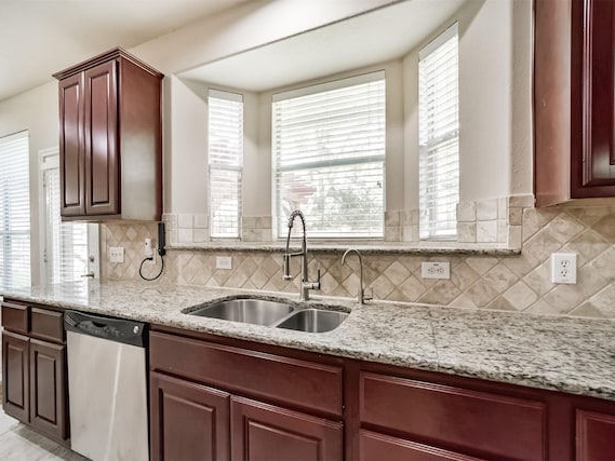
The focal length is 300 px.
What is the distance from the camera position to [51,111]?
9.64 ft

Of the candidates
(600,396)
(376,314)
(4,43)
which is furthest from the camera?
(4,43)

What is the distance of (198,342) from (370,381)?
2.37 feet

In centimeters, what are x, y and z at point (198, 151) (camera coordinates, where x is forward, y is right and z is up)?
(224, -82, 59)

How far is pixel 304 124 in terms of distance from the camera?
228 centimetres

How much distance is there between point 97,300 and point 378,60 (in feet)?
7.40

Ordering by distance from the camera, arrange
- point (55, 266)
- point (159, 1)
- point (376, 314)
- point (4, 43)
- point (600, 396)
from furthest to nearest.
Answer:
1. point (55, 266)
2. point (4, 43)
3. point (159, 1)
4. point (376, 314)
5. point (600, 396)

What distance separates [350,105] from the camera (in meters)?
2.12

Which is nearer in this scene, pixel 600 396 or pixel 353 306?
pixel 600 396

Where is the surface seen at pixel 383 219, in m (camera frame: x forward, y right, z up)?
(2.01, 0.51, 0.07)

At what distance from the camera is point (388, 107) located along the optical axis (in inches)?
78.7

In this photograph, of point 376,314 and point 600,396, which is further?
point 376,314

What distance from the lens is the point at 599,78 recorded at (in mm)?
881

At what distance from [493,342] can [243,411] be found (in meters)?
0.93

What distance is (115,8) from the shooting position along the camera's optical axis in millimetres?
1941

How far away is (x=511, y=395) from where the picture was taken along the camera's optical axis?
31.6 inches

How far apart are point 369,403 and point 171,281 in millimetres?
1703

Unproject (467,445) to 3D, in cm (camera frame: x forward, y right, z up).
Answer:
(84, 45, -60)

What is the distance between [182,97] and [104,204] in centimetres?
93

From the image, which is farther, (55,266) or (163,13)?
(55,266)

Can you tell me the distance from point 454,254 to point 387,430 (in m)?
0.81

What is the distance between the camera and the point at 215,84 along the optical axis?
230 centimetres

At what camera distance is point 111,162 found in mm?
1930
